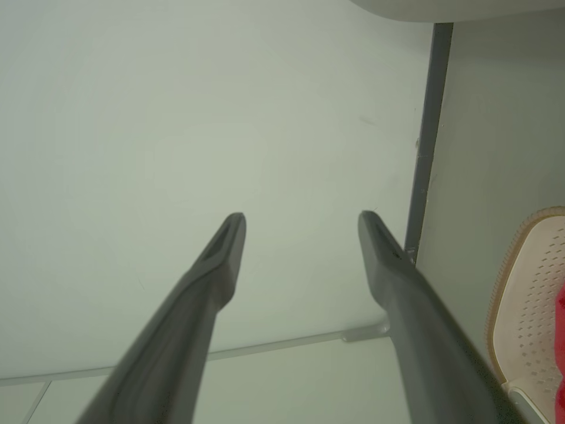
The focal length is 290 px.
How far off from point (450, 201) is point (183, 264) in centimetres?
70.7

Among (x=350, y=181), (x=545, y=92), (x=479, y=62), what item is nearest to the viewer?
(x=545, y=92)

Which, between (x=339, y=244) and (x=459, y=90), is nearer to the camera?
(x=459, y=90)

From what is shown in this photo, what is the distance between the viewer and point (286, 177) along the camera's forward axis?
746mm

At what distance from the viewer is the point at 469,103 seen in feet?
2.04

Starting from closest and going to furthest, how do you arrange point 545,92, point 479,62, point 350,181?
1. point 545,92
2. point 479,62
3. point 350,181

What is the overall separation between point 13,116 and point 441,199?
0.98 meters

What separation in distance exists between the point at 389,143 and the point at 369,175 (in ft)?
0.30

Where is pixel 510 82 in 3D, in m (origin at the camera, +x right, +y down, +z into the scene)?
(0.407, -0.231, 0.520)

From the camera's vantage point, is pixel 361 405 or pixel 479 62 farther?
pixel 361 405

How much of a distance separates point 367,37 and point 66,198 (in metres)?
0.77

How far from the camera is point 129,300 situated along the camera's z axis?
82.6 centimetres

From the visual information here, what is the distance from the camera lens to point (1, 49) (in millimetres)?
554

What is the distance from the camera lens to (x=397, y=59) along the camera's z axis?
26.79 inches

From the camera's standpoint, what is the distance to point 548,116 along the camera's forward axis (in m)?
0.46

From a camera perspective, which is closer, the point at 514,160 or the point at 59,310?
the point at 514,160

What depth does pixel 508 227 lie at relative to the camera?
54.2 centimetres

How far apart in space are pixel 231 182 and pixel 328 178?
24.7cm

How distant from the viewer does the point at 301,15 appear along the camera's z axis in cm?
61.5

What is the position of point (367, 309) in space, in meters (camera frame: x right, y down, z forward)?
(0.289, 0.330, 0.965)

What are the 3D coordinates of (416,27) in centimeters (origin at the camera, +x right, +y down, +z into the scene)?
(28.4, -39.0, 63.7)

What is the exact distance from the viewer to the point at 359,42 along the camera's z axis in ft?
2.14

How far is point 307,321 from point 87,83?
0.86 m
